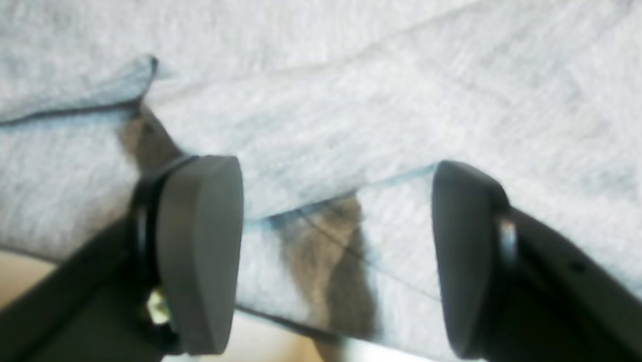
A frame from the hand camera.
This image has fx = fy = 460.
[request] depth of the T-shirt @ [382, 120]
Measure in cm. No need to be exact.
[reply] 14 centimeters
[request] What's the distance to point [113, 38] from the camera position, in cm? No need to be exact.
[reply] 16 centimeters
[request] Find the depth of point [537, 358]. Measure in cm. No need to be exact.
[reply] 7 centimeters
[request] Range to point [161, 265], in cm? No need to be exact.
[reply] 8 centimeters
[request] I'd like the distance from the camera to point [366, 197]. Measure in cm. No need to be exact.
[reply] 15 centimeters
